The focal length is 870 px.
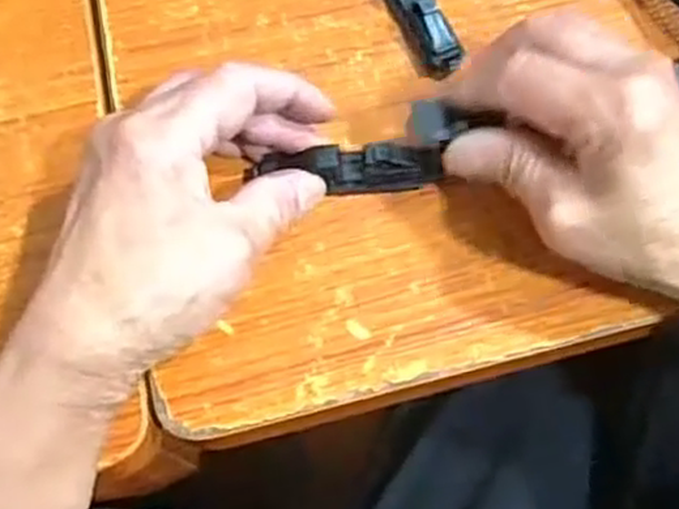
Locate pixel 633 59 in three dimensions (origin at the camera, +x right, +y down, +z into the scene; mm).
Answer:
(104, -69, 293)

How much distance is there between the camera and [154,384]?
0.347 m

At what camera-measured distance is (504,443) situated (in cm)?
42.9

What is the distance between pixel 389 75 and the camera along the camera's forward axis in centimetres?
39.2

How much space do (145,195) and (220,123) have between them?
0.038 m

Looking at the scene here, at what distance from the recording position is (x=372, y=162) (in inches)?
14.20

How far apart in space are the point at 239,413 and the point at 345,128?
129 mm

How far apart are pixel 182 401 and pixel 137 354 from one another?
0.139ft

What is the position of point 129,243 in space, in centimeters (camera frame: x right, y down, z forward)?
(-7.0, -0.5, 30.3)

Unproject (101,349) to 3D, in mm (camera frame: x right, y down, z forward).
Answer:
(-79, 30, 303)

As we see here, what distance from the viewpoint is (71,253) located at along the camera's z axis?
1.013 feet

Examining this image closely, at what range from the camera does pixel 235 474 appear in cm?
60.4

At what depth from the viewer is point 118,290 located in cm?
30.2

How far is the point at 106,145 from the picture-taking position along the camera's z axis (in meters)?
0.309

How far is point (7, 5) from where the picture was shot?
0.420 meters
